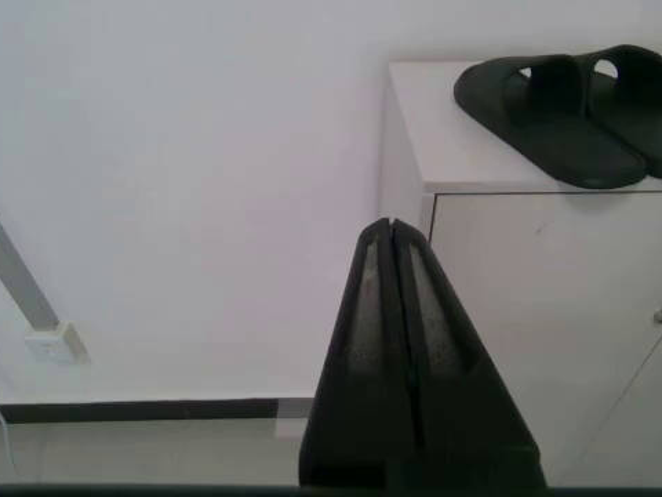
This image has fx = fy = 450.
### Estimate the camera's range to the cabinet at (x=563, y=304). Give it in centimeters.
around 34 cm

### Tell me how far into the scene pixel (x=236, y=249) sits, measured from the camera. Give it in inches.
around 24 in

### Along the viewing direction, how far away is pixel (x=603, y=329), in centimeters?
around 36 cm

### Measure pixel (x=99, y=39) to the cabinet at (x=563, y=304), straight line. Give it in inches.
around 19 in

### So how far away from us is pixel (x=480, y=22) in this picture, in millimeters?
around 447 mm

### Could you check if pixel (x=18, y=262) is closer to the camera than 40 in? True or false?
true

